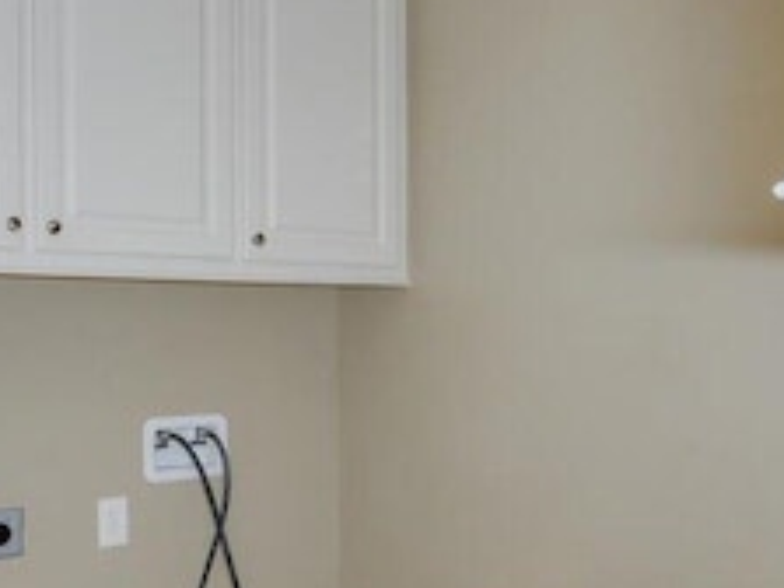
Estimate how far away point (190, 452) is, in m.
2.729
